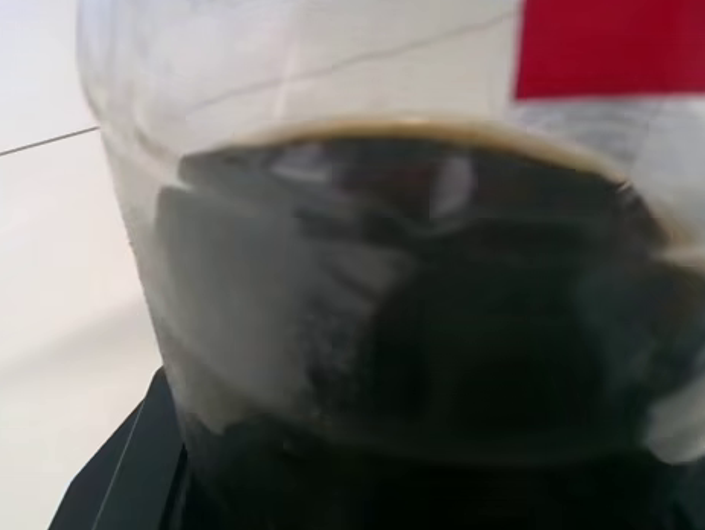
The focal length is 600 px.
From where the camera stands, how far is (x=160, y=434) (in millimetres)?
67

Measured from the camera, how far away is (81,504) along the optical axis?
6.0 cm

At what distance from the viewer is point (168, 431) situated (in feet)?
0.22

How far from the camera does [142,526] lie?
5.8cm

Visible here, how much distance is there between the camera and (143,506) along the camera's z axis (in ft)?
0.20
